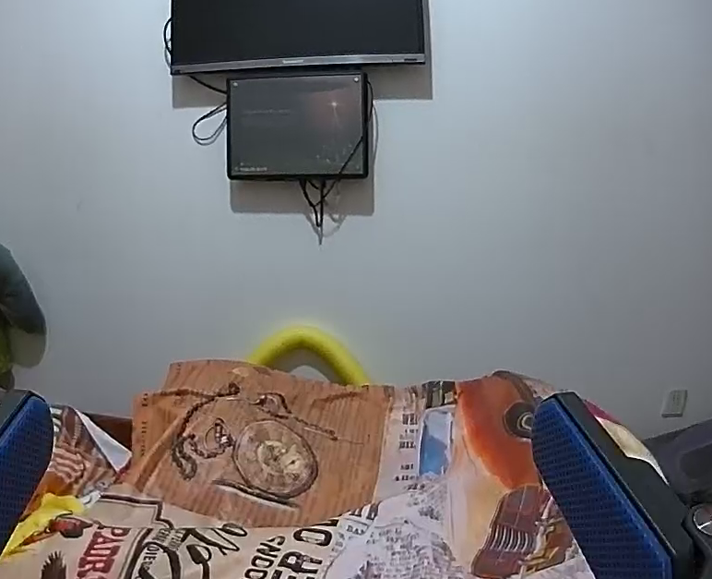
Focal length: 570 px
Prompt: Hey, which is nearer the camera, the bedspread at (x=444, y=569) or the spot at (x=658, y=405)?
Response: bedspread at (x=444, y=569)

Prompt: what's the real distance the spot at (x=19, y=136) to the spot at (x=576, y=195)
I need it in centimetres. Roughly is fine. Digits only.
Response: 181

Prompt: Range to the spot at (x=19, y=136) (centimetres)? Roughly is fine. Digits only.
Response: 164

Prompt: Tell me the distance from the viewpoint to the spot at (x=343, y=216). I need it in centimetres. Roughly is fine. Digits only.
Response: 163

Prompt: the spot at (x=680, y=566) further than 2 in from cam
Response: Yes.

